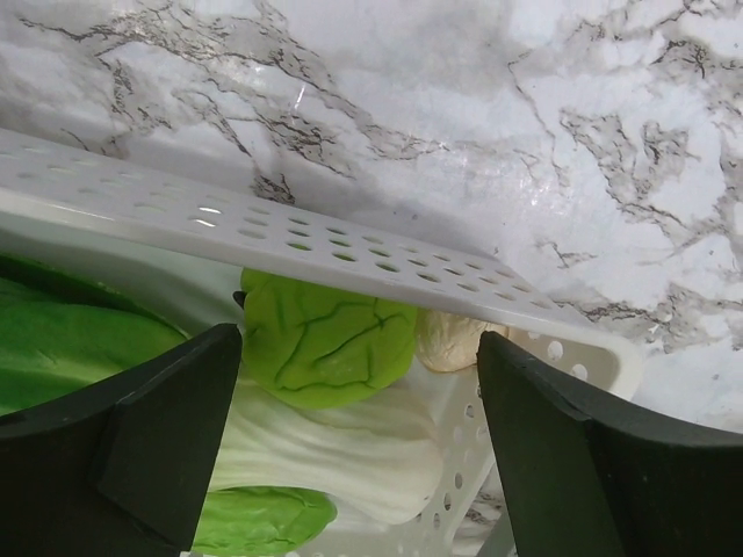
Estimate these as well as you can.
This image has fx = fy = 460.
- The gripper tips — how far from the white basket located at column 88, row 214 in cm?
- About 8.3 cm
